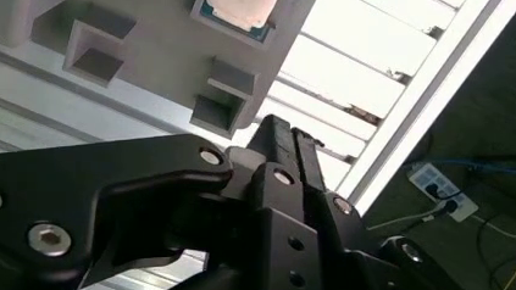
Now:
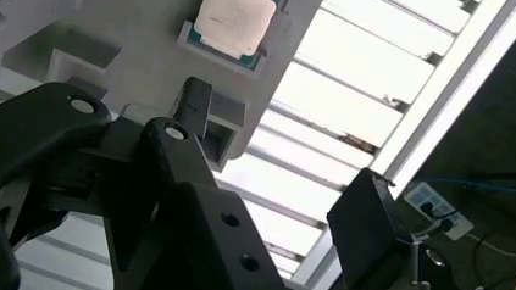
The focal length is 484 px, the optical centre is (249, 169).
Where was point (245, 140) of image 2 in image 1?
[254, 111]
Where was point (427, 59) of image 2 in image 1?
[429, 32]
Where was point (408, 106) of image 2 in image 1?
[410, 79]
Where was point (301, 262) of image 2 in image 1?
hidden
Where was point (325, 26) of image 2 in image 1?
[331, 0]
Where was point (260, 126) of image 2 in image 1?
[268, 97]
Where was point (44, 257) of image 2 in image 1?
hidden
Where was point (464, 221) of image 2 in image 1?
[469, 202]
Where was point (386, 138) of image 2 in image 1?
[388, 110]
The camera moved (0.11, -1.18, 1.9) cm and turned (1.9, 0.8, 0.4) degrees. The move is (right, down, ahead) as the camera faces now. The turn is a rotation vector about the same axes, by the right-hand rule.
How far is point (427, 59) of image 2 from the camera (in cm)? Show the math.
Same point in image 1: (429, 32)
Lens distortion: small
With the camera's turn undone = (429, 32) rotated by (-1.9, -0.8, -0.4) degrees = (419, 49)
Shift in y = 49 - 59 = -10 px
Pixels from centre = 49 - 169 = -120 px
Depth = (focal length * move down - pixels from centre * move ahead) / shift = (484 * (-1.18) - (-120) * 1.9) / (-10) = (-571.12 - (-228)) / (-10) = -343.12 / (-10) = 34.3 cm
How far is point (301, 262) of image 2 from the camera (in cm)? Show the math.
Same point in image 1: hidden, so can't triangulate
Depth: about 42.5 cm
